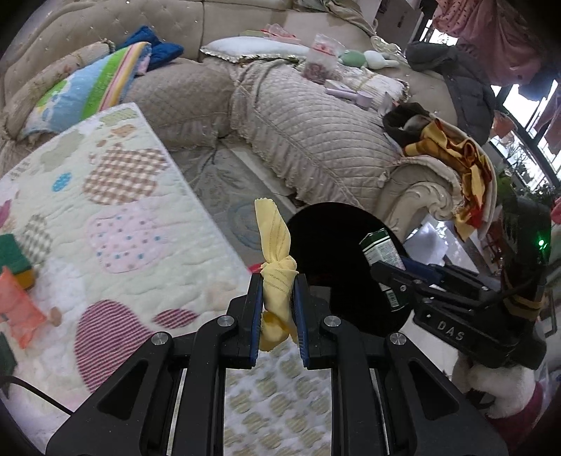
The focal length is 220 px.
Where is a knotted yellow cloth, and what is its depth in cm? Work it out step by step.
Pixel: (277, 280)
Edge pixels: (260, 275), (297, 274)
Apparent size = sqrt((297 - 260)^2 + (275 - 274)^2) = 37 px
Physical size ≈ 2.0 cm
Depth = focal length * physical size / apparent size = 220 * 2.0 / 37 = 11.9 cm
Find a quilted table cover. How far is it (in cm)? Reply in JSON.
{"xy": [122, 217], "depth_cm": 19.5}
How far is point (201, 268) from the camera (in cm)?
19.0
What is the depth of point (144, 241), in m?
0.189
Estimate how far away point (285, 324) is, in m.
0.100
